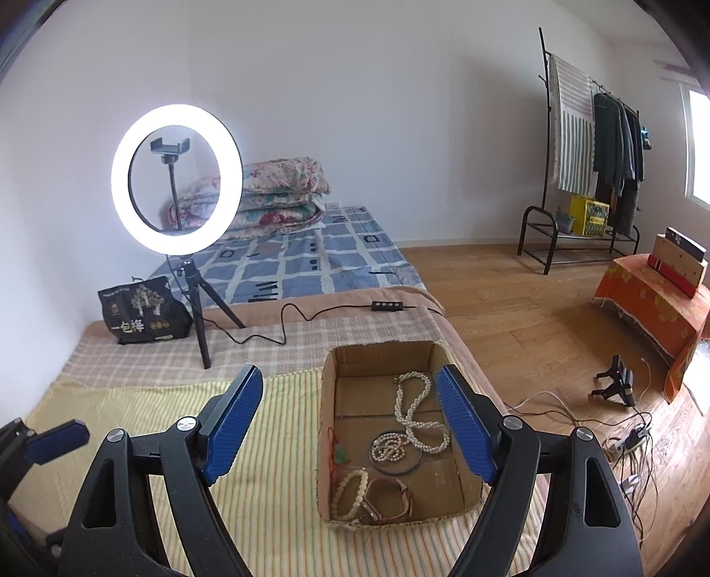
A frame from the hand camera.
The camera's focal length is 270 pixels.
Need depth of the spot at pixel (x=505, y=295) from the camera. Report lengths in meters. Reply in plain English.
About 1.23 m from the camera.
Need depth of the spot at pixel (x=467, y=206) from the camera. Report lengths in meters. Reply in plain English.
About 1.70 m from the camera.
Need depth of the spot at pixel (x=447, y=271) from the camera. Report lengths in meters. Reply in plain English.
About 1.48 m from the camera.
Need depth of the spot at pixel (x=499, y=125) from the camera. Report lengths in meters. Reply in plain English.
About 1.39 m from the camera.
